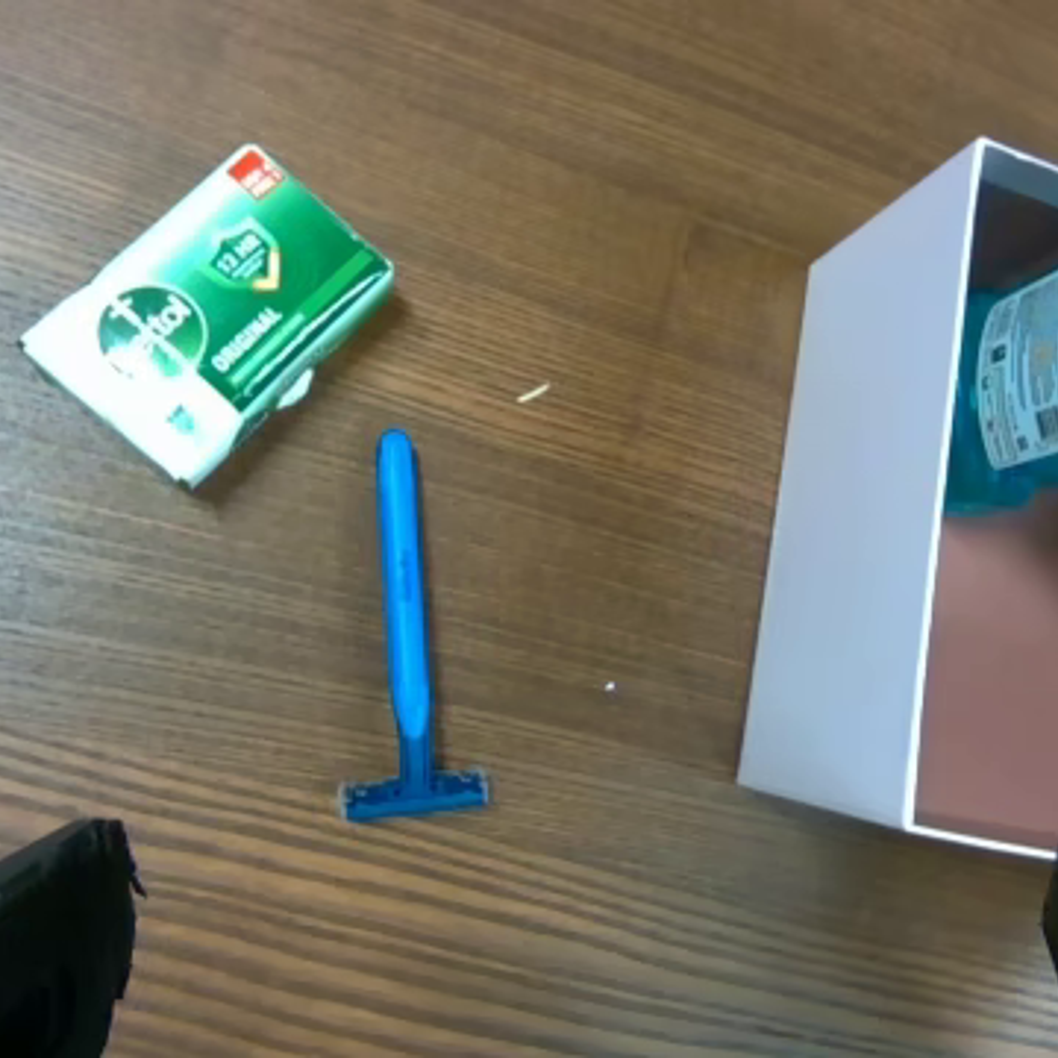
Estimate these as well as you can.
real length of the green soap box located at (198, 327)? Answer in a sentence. It comes to about 3.3 inches.
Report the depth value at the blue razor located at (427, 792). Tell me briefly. Depth: 10.9 inches.
